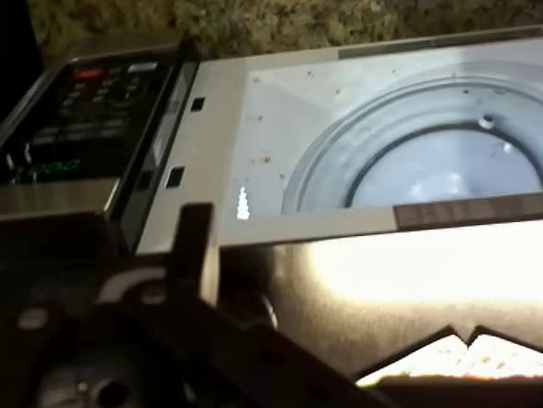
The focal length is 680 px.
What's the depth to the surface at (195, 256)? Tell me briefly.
13.1 centimetres from the camera.
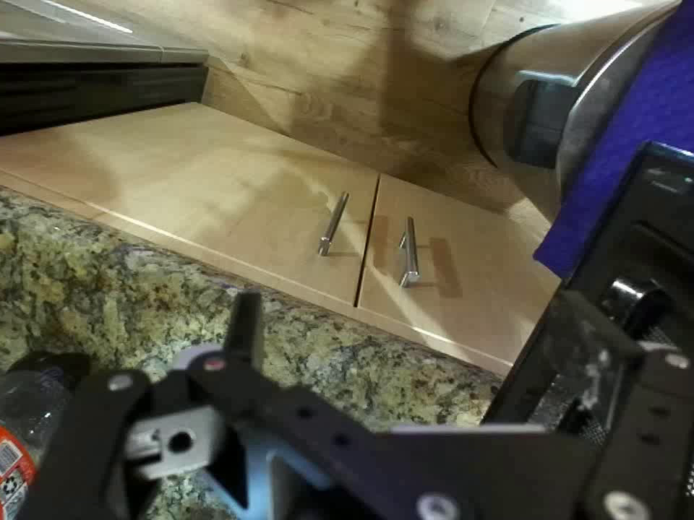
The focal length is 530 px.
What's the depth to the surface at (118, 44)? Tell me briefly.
73.4 centimetres from the camera.
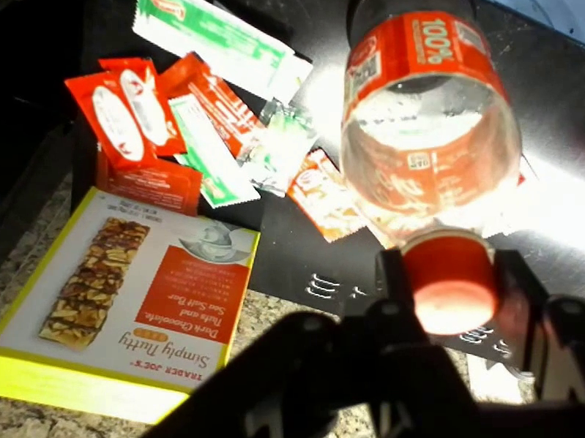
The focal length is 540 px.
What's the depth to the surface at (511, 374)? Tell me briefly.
58.2 centimetres from the camera.
